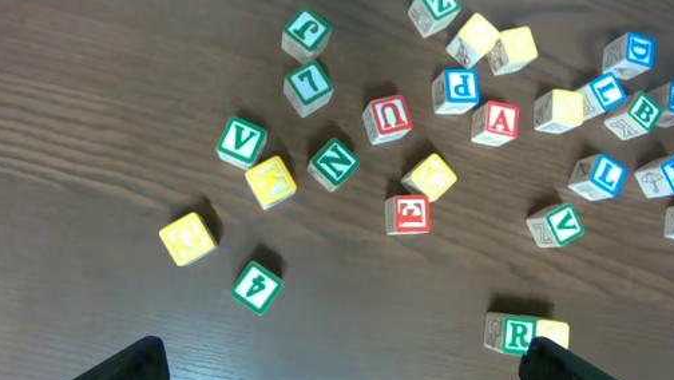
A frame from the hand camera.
From the lens, point 420,153 is about 39.2 cm away.
Between point 487,10 and point 401,135, the distance is 16.4 cm.
Measured from the camera, point 189,277 is 34.4 cm away.
The camera sees point 214,137 at a depth of 36.5 cm.
Point 487,10 is farther from the camera than point 54,344 by 10.5 cm.
From where the picture was taken, point 401,135 is about 37.7 cm away.
Point 589,328 appears at a camera distance of 39.2 cm.
